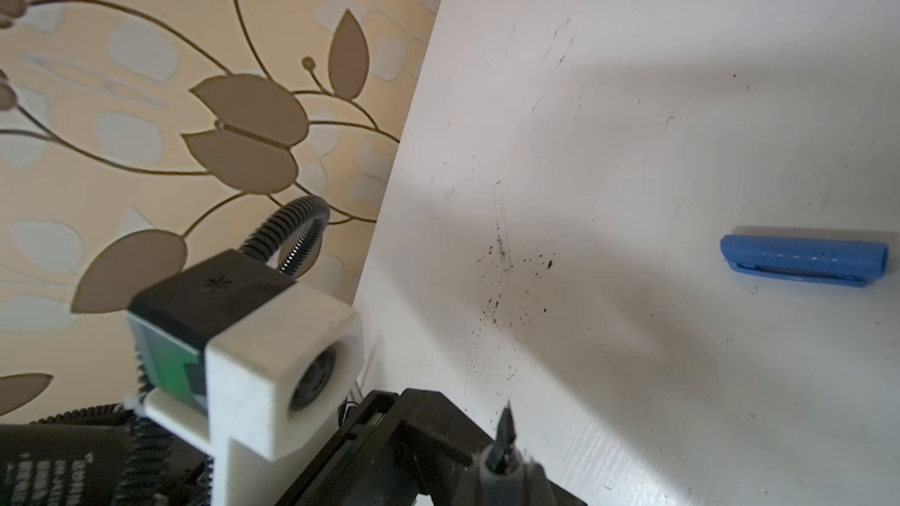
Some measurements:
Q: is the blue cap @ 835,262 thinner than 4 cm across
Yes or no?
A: yes
